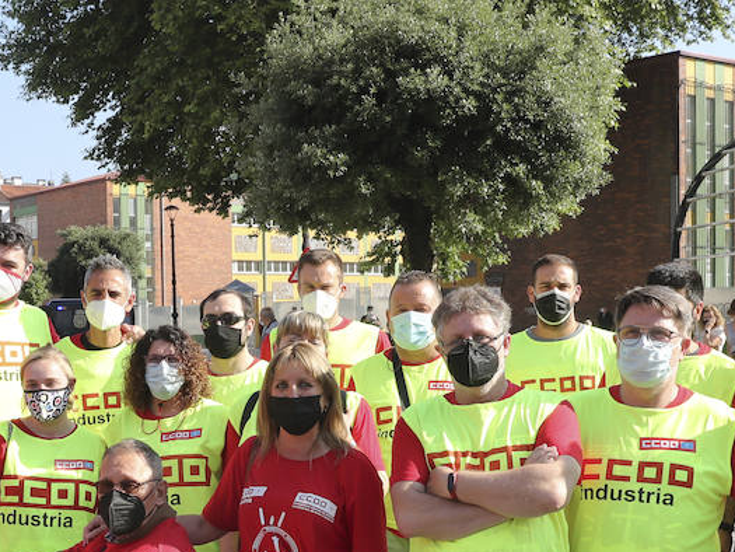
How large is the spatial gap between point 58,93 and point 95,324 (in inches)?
766

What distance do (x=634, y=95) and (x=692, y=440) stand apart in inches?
1227

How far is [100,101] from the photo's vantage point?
23.5m

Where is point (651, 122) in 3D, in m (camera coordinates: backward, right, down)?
(-33.71, 6.94, -3.73)

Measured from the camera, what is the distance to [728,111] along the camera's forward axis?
35.0m

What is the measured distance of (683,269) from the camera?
19.3ft

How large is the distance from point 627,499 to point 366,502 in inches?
30.6

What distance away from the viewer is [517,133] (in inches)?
701

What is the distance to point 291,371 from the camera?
3985mm

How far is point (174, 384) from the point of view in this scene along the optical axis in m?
4.65

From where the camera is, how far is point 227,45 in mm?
20591

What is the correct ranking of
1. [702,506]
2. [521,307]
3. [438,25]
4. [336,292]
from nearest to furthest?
[702,506] → [336,292] → [438,25] → [521,307]

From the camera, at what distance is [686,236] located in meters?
32.0

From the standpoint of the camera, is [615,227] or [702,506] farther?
[615,227]

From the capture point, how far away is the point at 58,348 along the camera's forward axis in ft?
15.5

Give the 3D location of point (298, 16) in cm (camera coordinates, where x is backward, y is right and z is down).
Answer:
(-1782, -98, -352)

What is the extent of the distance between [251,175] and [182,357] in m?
14.6

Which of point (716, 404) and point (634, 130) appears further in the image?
point (634, 130)

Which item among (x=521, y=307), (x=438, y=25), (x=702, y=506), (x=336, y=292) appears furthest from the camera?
(x=521, y=307)

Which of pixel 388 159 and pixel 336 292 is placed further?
pixel 388 159

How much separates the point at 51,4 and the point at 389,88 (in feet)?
28.0

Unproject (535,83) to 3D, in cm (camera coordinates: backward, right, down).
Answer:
(-1787, 218, -253)

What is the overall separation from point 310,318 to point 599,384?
1272 millimetres
